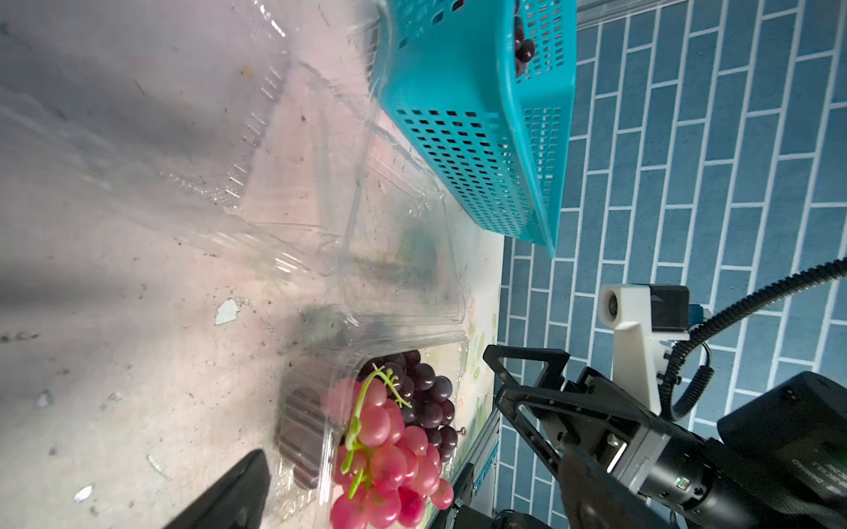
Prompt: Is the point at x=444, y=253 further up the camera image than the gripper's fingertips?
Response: Yep.

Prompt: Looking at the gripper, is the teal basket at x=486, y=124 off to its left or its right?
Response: Should be right.

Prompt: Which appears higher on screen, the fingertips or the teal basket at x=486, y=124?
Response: The teal basket at x=486, y=124 is higher in the picture.

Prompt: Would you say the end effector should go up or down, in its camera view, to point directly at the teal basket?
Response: That's a move up.

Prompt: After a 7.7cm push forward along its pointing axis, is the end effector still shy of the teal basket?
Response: Yep

